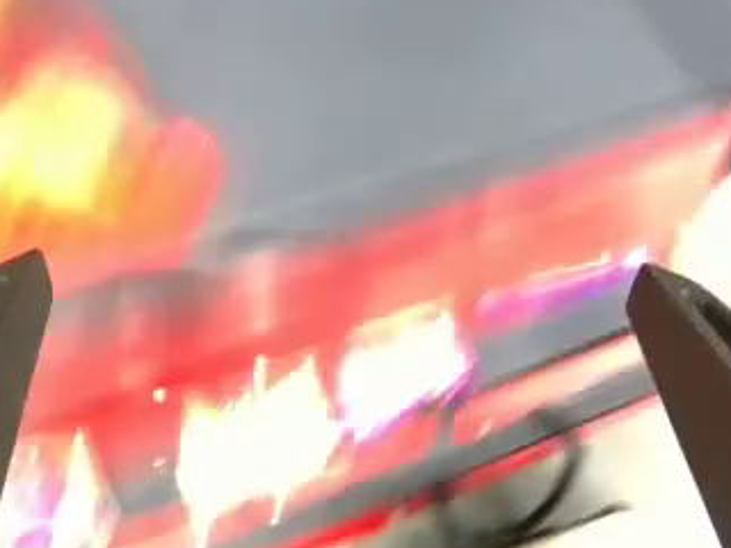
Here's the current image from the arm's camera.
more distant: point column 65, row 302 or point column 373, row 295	point column 373, row 295
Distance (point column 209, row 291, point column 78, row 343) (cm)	3.7
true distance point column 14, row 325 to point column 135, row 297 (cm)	8.6
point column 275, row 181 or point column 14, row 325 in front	point column 14, row 325
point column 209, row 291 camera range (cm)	19.7
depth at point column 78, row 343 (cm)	19.2
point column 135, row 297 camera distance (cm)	19.2
